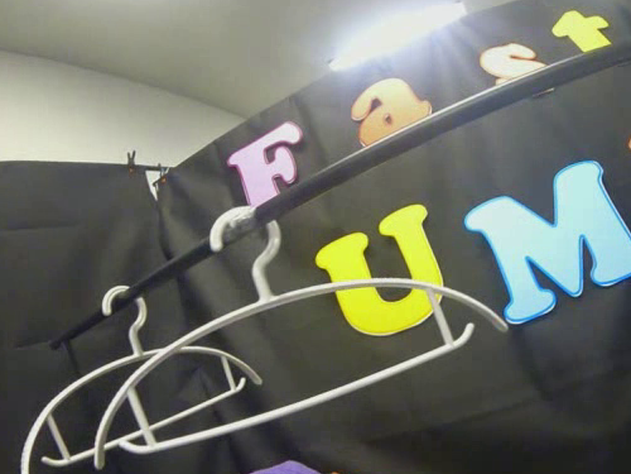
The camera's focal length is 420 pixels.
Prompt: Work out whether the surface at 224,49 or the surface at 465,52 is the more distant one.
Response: the surface at 224,49

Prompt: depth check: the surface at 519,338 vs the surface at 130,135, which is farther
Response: the surface at 130,135

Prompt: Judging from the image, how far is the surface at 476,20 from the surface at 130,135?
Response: 204.1cm

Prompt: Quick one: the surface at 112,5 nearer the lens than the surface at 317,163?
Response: no

